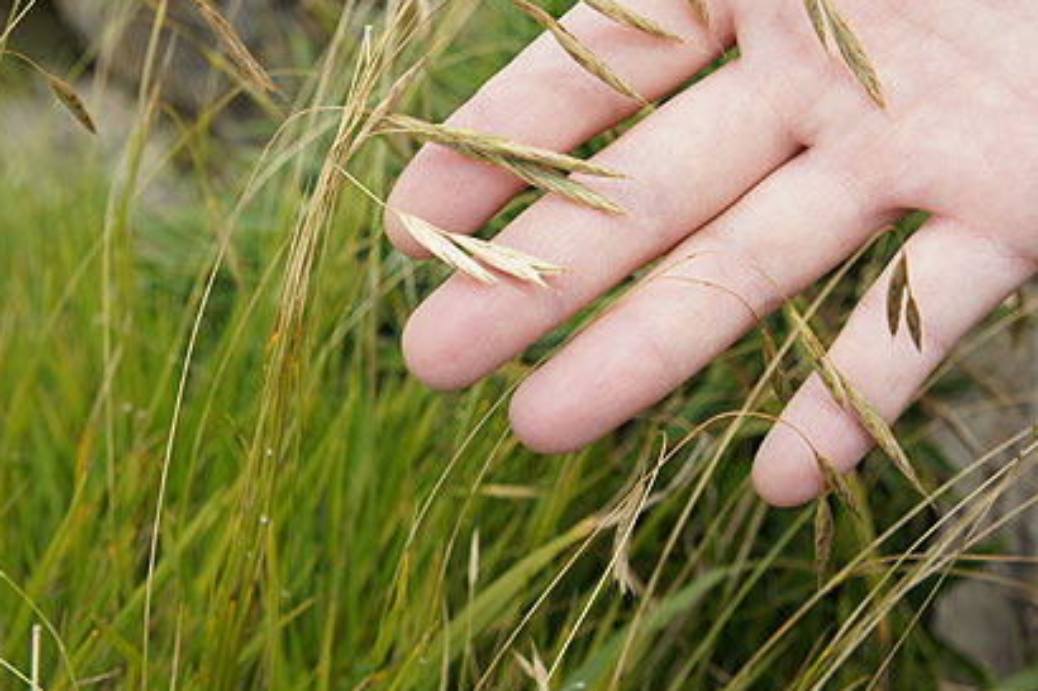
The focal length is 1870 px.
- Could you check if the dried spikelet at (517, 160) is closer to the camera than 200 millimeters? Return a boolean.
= False
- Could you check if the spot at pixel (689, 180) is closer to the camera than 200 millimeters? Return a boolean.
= False
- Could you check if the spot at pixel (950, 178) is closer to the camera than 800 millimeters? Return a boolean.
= True
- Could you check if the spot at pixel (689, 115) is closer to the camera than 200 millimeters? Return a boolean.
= False
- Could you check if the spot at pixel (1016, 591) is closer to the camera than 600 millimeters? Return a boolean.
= True
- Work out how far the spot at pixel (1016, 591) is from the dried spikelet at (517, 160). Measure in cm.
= 16.0
